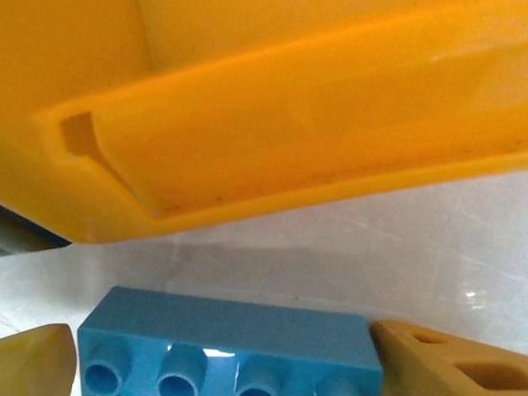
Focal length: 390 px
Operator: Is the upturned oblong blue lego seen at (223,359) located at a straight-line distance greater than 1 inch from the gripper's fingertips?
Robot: no
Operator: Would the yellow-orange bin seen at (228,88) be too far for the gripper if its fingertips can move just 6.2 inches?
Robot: no
